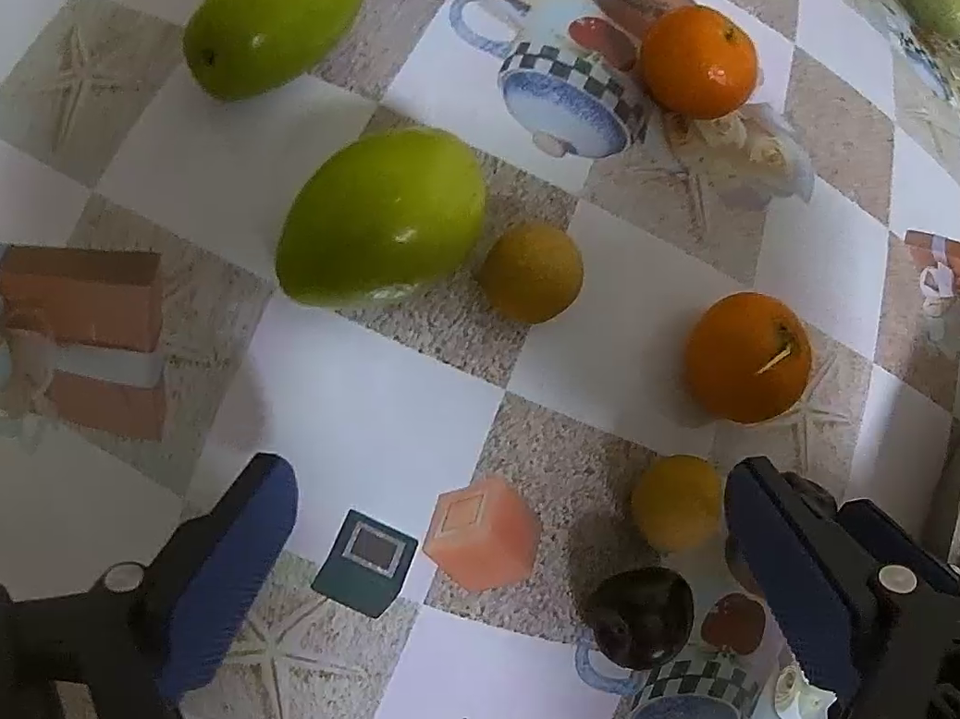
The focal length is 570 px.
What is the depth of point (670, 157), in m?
0.18
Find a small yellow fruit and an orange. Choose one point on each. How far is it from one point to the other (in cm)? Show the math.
Small yellow fruit: pixel (531, 274), depth ≈ 13.6 cm
Orange: pixel (700, 66), depth ≈ 15.6 cm
Gap in the image plane ≈ 8.4 cm
Depth gap = 15.6 - 13.6 = 2.0 cm
Distance = √(gap in the image plane² + depth gap²) = √(8.4² + 2.0²) = 8.6 cm
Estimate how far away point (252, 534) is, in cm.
8.9
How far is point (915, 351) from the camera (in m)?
0.19
